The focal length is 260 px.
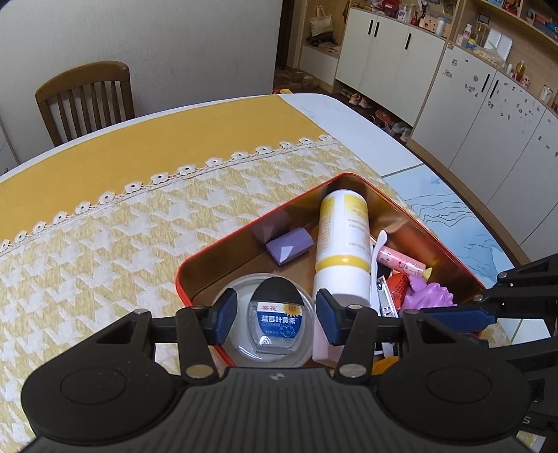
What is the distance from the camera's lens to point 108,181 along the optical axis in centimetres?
27.7

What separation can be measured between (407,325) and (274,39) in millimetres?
1287

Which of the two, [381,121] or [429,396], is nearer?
[429,396]

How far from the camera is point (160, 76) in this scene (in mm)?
854

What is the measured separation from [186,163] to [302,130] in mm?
187

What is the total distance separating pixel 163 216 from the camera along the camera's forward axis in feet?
0.83

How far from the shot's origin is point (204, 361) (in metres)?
0.06

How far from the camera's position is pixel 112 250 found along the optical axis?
22.3 cm

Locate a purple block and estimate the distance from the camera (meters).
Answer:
(289, 245), 0.223 meters

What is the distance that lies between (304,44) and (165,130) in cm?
281.7

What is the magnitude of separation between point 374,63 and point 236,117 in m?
2.05

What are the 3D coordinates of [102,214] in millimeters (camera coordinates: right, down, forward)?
(-195, -19, 246)

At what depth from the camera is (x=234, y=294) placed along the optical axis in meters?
0.14

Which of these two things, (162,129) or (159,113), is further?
(159,113)

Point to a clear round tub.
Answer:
(242, 318)

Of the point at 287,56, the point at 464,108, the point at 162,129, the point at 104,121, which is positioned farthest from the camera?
the point at 287,56

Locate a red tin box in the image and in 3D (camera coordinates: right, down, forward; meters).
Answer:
(243,232), at (-0.023, 0.001, 0.181)

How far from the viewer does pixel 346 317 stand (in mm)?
107

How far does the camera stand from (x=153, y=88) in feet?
2.88

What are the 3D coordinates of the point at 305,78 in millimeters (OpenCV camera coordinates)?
(301, -1590, 2361)
